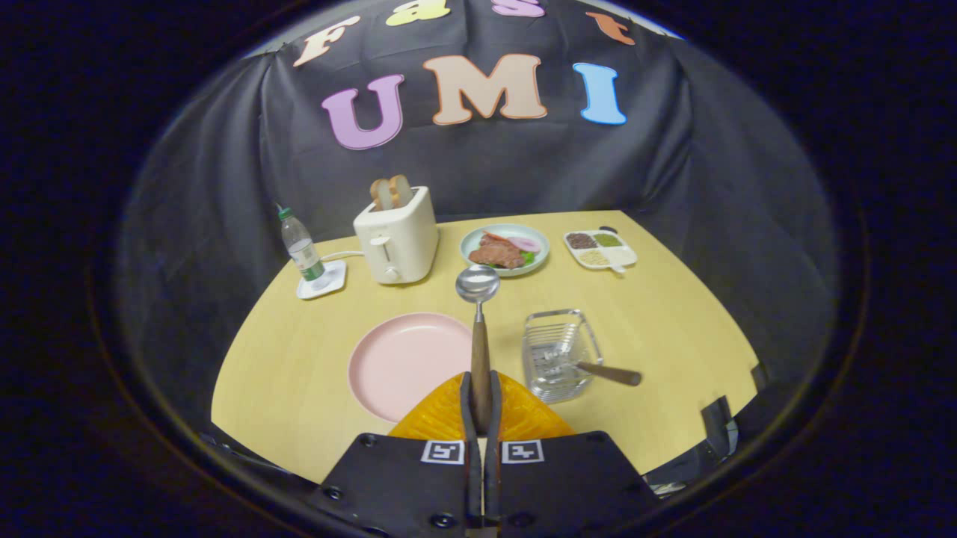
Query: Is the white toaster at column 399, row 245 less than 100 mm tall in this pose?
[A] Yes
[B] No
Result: B
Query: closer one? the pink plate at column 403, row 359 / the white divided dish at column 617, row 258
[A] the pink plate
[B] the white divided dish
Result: A
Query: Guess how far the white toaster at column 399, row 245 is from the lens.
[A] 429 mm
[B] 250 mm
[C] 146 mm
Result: A
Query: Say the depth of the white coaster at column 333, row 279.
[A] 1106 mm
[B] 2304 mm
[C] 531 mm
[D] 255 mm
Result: C
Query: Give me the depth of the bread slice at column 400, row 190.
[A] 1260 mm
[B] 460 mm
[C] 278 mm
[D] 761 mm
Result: B
